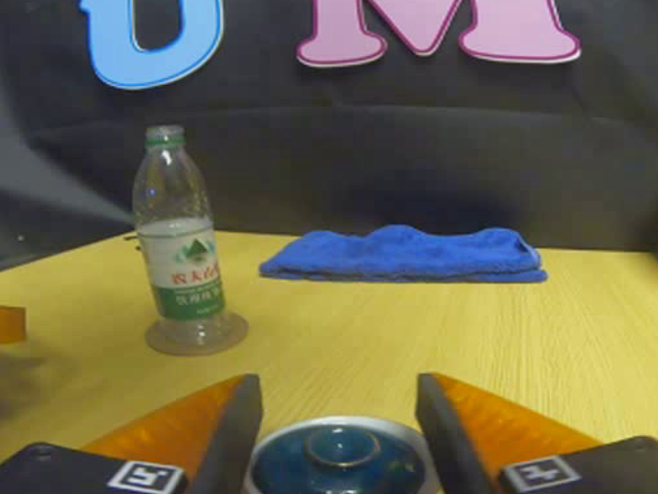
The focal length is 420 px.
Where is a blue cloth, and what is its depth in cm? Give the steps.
Location: (399, 252)
Opposite edges: (279, 252), (537, 255)
Size in the image = √((537 − 279)² + (255 − 252)²) = 258 px
Physical size ≈ 35.2 cm
Distance = focal length × physical size / size in the image = 420 × 35.2 / 258 = 57.3 cm
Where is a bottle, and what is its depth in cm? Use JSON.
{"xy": [202, 327], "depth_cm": 37.1}
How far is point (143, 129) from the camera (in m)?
0.69
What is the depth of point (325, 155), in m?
0.62
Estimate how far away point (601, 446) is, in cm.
7.3
